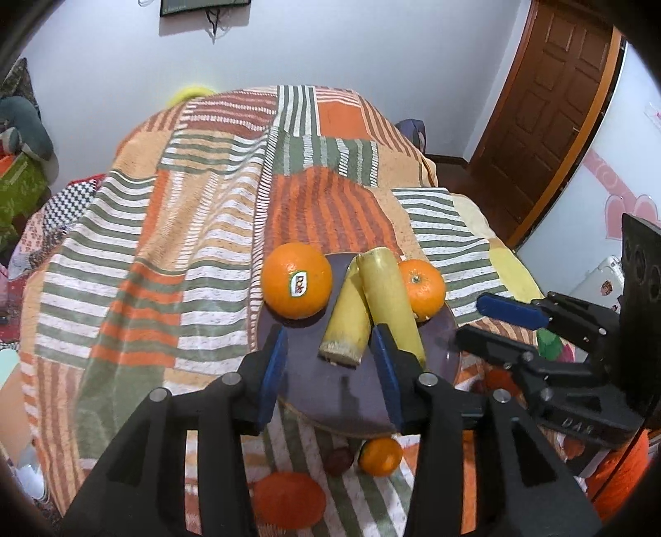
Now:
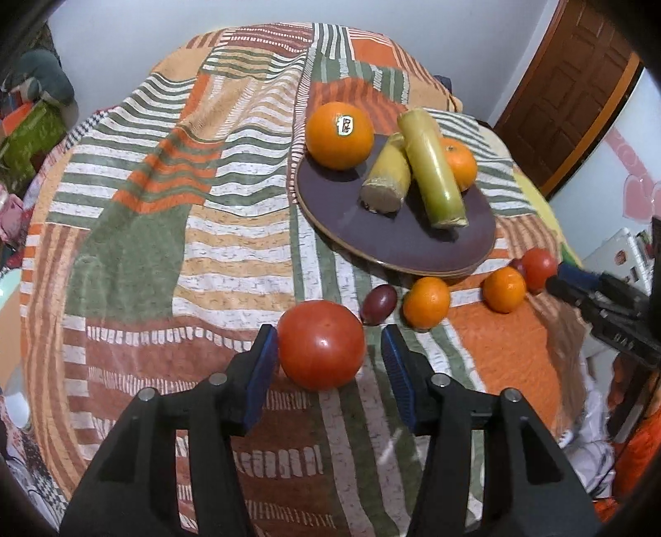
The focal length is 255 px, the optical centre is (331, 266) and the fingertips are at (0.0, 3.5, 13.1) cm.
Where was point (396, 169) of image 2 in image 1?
[354, 329]
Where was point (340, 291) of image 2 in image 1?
[304, 451]
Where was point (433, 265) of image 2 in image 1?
[390, 421]
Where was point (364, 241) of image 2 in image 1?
[324, 403]
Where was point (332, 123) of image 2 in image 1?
[284, 284]
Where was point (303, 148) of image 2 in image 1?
[261, 296]
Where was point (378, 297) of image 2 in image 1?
[339, 457]
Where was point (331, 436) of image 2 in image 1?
out of view
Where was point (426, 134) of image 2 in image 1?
[387, 282]
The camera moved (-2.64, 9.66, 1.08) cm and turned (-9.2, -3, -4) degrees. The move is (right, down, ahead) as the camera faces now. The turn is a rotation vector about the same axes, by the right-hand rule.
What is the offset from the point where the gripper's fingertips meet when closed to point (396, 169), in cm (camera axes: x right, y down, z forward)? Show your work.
Same point in image 1: (354, 329)
Lens distortion: small
Without the rotation = (354, 329) rotated by (9.2, 3, 4) degrees = (364, 289)
Shift in y = 289 − 169 = 120 px
Pixels from centre = 289 − 266 = 23 px
Depth = (focal length × move down − pixels from centre × move ahead) ÷ shift = (255 × 9.66 − 23 × 1.08) ÷ 120 = (2463.3 − 24.84) ÷ 120 = 2438.46 ÷ 120 = 20.3 cm
Right of the camera ≈ 5.6 cm
Down from the camera ≈ -8.3 cm
From the fingertips = (right, down, depth) − fingertips = (5.6, -8.3, 20.3) − (0.0, 3.5, 13.1) = (5.6, -11.8, 7.2) cm
Would closing now pinch that exact spot? no
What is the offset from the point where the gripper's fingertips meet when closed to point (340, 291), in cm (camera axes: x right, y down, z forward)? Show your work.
Same point in image 1: (304, 451)
Lens distortion: too large to triangulate
Estimated depth ≈ 16.6 cm
Right of the camera = (x − centre x) × depth ÷ focal length = (340 − 331) × 16.6 ÷ 255 = 0.6 cm
Down from the camera = (y − centre y) × depth ÷ focal length = (291 − 266) × 16.6 ÷ 255 = 1.6 cm
From the fingertips = (right, down, depth) − fingertips = (0.6, 1.6, 16.6) − (0.0, 3.5, 13.1) = (0.6, -1.9, 3.5) cm
Would closing now pinch that exact spot? no
